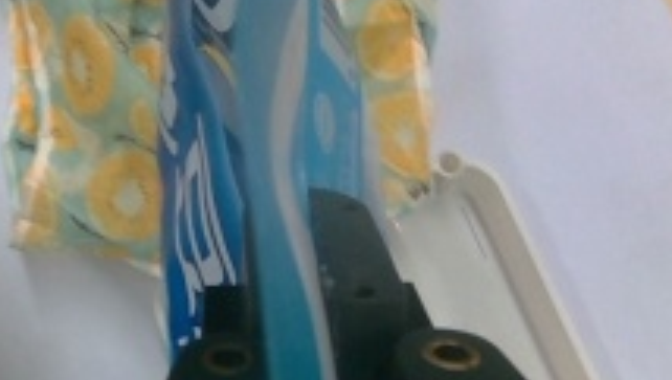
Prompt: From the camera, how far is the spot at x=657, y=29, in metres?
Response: 0.47 metres

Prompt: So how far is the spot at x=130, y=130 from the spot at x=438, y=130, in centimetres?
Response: 20 centimetres

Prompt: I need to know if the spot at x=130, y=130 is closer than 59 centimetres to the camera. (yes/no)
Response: yes

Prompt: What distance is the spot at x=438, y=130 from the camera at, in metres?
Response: 0.45 metres

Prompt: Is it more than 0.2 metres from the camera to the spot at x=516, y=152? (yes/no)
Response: yes

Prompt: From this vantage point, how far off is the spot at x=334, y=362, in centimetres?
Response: 8 centimetres

